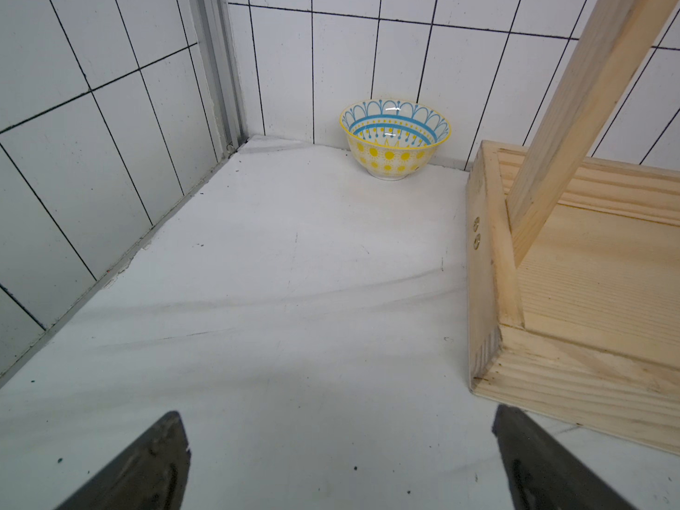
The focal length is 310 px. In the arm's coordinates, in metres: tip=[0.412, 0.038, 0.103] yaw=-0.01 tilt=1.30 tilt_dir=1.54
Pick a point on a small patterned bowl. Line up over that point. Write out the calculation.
Small patterned bowl: at (398, 132)
Where the gripper would land: (321, 493)
Offset right in the picture ~ 0.086 m
Offset up in the picture ~ 0.323 m
Picture right, in the arm's axes = (cos(yaw), sin(yaw)) = (cos(-0.01), sin(-0.01)) = (1.000, -0.010)
Picture up, in the arm's axes = (-sin(yaw), cos(yaw)) = (0.010, 1.000)
Move = offset right * picture right + offset up * picture up = 0.086 * (1.000, -0.010) + 0.323 * (0.010, 1.000) = (0.089, 0.322) m
New position = tip + move = (0.412, 0.038) + (0.089, 0.322) = (0.501, 0.360) m
Distance to move = sqrt(0.089**2 + 0.322**2) = 0.334 m
Lined up before the move (within 0.02 m)? 0.334 >= 0.02, so no
